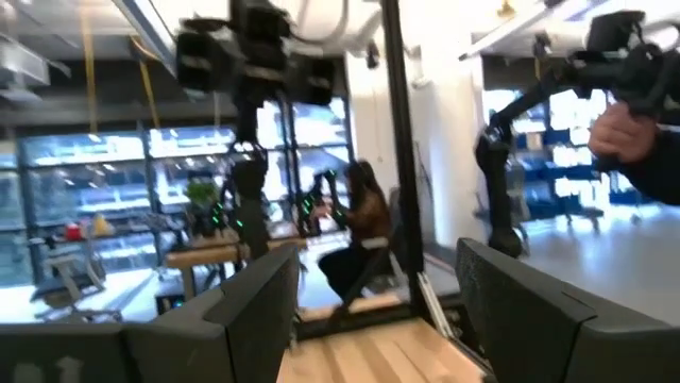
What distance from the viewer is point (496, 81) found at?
5.01m

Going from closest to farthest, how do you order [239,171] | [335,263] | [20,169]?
1. [239,171]
2. [335,263]
3. [20,169]

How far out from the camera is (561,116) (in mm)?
5090

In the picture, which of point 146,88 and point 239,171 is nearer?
point 239,171

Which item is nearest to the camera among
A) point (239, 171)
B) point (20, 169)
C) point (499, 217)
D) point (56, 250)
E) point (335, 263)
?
point (239, 171)

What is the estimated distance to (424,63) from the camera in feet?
16.19

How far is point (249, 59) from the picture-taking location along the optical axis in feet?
1.32

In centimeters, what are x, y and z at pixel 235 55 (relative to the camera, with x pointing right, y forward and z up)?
(-11.3, 35.9, 14.6)

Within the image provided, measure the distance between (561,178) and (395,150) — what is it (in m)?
5.37

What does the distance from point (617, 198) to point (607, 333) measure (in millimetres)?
6454

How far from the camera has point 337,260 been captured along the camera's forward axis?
2523 mm

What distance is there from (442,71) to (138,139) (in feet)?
13.55

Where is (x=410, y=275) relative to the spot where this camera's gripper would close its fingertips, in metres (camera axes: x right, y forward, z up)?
(0.153, 0.725, -0.173)

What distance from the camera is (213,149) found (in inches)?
173.51

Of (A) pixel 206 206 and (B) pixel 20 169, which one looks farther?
(B) pixel 20 169

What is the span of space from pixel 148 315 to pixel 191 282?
4.486 ft

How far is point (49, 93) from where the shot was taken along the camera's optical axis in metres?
4.15

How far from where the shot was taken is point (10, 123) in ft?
13.27

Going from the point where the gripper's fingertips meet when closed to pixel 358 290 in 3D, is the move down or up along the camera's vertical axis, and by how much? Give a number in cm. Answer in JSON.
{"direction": "down", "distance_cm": 21.5}

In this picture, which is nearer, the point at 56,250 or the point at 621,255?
the point at 56,250

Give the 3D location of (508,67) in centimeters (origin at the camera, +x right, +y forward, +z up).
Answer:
(243.2, 504.3, 188.4)

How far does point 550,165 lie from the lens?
513.8 cm

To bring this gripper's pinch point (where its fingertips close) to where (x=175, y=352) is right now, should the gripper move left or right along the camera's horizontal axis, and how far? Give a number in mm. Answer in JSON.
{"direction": "left", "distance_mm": 32}

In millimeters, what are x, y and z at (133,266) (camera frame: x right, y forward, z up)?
(-2395, 3894, -809)

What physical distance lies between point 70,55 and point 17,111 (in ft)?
2.95

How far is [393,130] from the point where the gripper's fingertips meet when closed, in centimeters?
72.3

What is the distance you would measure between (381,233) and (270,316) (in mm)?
2569
